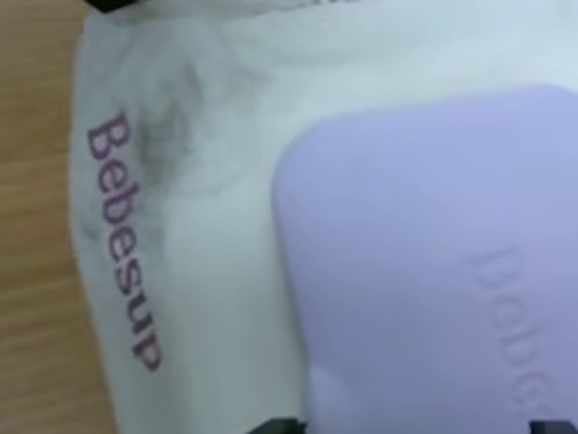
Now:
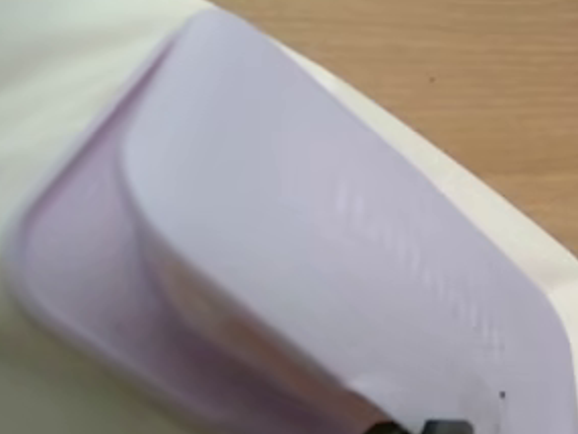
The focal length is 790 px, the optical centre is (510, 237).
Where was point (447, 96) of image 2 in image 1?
out of view
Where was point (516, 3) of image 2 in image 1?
out of view
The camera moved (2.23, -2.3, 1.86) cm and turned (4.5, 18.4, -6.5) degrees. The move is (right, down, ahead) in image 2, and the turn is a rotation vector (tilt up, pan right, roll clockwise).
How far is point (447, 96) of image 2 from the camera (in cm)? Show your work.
In image 1: out of view, so can't triangulate
Depth ≈ 26.9 cm
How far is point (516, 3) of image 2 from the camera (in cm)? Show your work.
In image 1: out of view, so can't triangulate
Depth ≈ 30.2 cm
